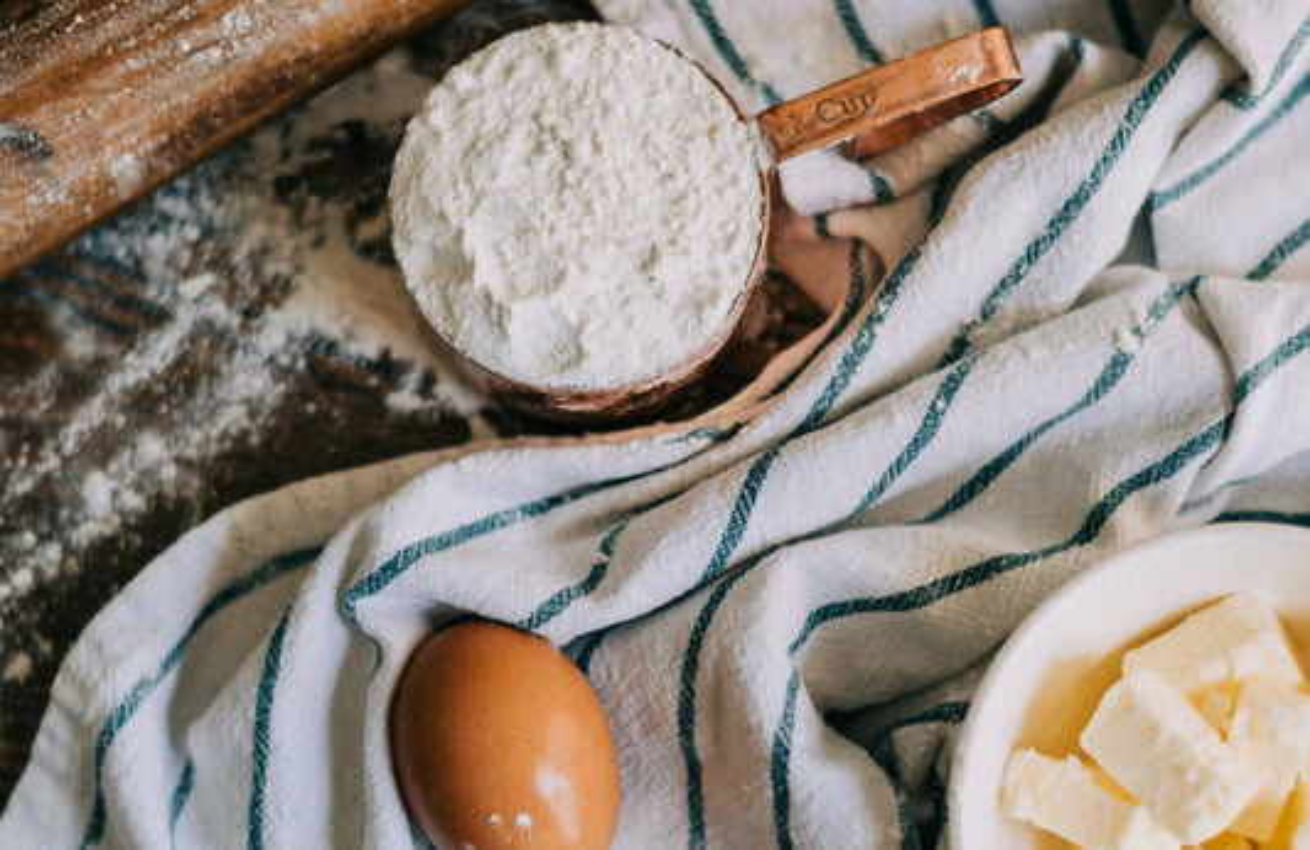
In the real world, the longest dimension of the copper measuring cup seen at (787,136) is about five inches.
Going straight from the butter cube seen at (1220,647) to the copper measuring cup seen at (787,136) covers five inches.
